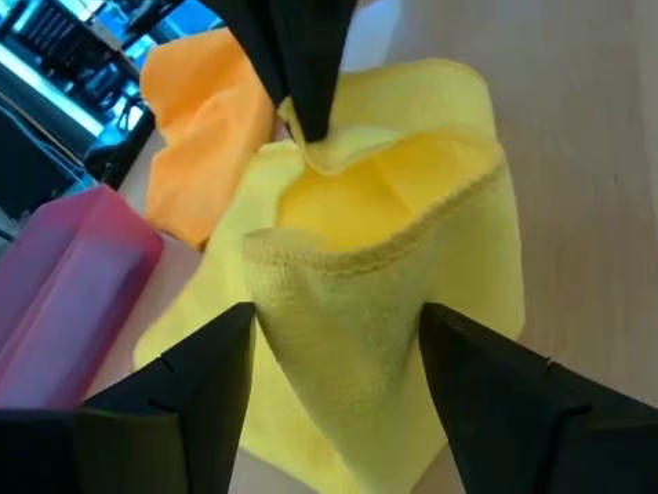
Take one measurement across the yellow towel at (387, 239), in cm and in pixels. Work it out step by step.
Physical size ≈ 16.8 cm
Endpoints: (257, 456), (483, 82)
Apparent size = √((483 - 257)² + (456 - 82)²) = 437 px
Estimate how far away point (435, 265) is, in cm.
10.3
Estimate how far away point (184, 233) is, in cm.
35.7
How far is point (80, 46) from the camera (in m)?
2.078
